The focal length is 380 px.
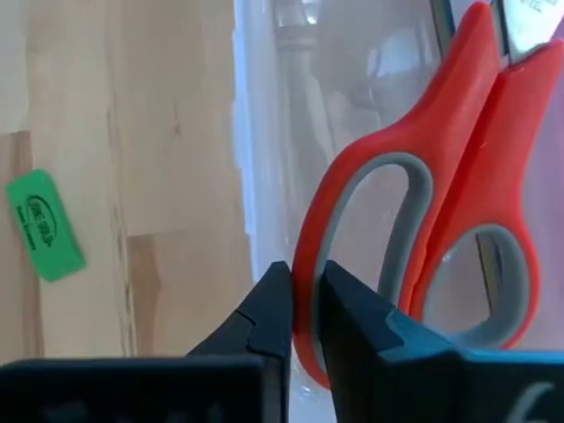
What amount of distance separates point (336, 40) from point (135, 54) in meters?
0.091

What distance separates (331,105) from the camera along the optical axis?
158 millimetres

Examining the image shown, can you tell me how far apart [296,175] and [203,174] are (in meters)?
0.041

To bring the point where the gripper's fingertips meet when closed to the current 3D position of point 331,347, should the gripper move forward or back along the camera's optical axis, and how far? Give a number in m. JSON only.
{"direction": "back", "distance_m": 0.029}

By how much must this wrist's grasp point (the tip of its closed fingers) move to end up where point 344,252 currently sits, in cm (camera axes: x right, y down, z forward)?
(1.8, -0.3, 4.3)

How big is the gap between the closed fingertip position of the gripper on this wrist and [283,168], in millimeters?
63

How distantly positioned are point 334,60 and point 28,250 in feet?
0.525

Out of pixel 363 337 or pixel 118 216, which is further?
pixel 118 216

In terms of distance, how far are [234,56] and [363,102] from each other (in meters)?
0.061

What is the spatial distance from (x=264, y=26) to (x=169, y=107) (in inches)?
2.16

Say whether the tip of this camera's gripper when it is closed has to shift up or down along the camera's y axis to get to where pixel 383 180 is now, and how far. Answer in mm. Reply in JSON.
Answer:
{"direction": "up", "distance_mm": 31}

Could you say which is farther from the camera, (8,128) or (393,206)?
(8,128)

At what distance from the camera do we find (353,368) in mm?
69

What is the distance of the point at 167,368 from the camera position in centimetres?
3.4

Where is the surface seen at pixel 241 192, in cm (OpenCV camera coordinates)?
(-1.8, -0.8, 16.5)

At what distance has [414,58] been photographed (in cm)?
15.2

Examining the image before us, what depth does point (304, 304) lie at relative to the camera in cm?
9.4

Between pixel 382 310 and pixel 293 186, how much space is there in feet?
0.295

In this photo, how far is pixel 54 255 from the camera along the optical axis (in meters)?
0.168

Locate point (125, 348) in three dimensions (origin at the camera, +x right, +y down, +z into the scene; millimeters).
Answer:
(-69, 60, 164)

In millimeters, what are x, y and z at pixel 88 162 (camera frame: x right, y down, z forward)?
(-89, -22, 171)

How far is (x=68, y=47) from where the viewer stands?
0.578ft

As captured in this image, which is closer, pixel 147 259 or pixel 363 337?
pixel 363 337

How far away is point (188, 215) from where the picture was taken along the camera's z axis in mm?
166

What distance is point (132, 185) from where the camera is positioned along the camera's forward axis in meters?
0.169

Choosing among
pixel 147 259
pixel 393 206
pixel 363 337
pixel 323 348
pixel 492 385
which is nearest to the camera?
pixel 492 385

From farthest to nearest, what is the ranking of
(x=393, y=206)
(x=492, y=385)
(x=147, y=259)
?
(x=147, y=259), (x=393, y=206), (x=492, y=385)
